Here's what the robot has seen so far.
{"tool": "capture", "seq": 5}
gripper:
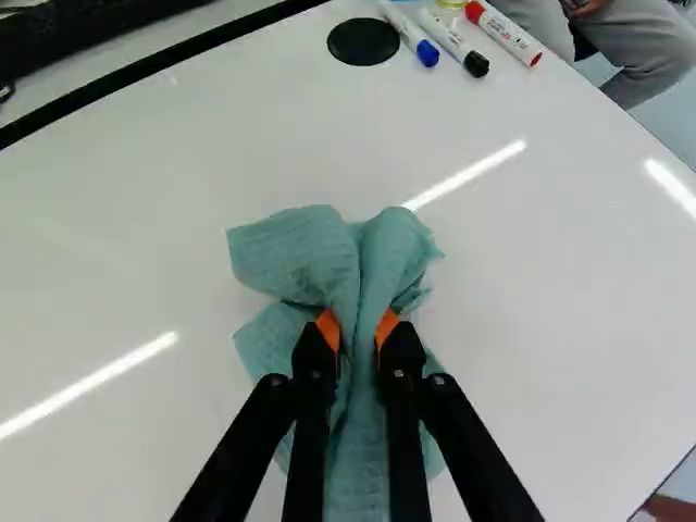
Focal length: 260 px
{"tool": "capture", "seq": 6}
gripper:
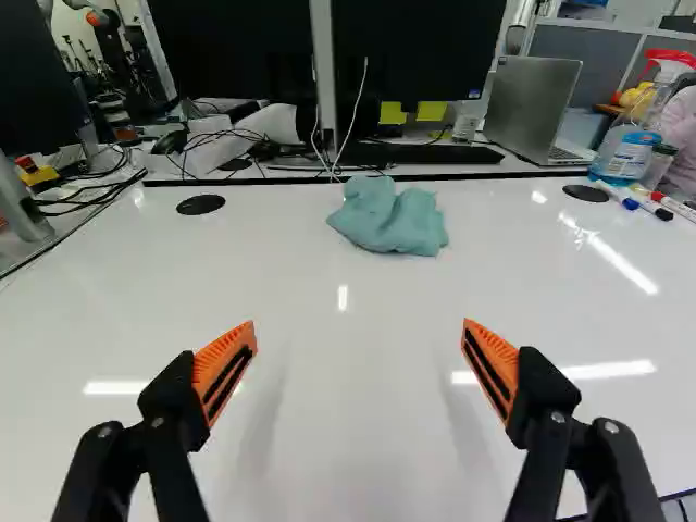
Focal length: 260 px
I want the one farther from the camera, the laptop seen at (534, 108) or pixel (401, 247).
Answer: I think the laptop seen at (534, 108).
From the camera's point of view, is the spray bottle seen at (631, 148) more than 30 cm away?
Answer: Yes
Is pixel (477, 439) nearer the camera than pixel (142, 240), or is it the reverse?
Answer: Pixel (477, 439) is in front.
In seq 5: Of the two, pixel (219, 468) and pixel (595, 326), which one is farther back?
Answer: Pixel (595, 326) is more distant.
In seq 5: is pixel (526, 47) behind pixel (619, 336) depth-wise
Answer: Yes
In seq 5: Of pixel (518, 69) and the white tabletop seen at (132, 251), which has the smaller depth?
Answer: It looks like the white tabletop seen at (132, 251) is nearer.
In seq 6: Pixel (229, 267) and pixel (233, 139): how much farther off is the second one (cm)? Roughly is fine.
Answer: Depth difference is 26 cm.
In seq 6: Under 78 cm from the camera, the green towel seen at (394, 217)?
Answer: Yes
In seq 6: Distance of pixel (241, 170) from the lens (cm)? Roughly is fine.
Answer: 65 cm from the camera.
